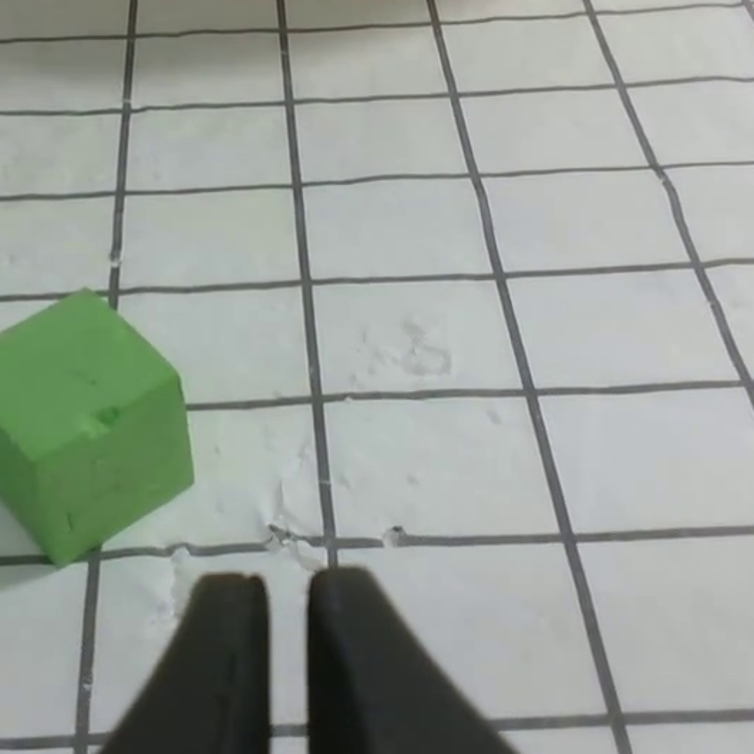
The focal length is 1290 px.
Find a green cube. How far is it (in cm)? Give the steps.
Location: (66, 386)
Opposite edges: (16, 325), (139, 516)
Apparent size = √((139 − 16)² + (516 − 325)²) = 227 px
Real size ≈ 4.6 cm
Distance from the camera = focal length × real size / apparent size = 1290 × 4.6 / 227 = 26.1 cm
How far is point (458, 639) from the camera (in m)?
0.245
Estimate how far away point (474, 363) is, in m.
0.297
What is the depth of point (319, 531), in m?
0.264
